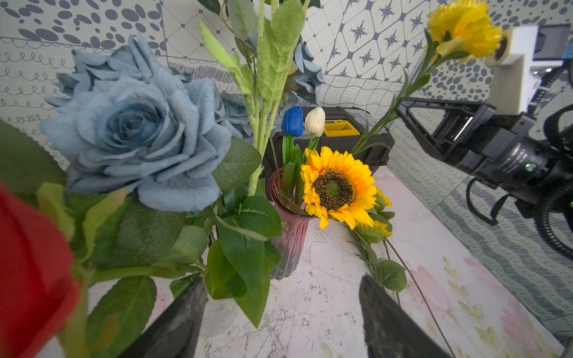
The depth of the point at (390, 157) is 89.0 centimeters.
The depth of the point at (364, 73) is 65.9 centimeters.
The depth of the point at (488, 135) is 20.3 centimeters.
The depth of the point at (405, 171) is 83.3 centimeters.
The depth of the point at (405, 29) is 61.1 centimeters.
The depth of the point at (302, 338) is 36.1 centimeters.
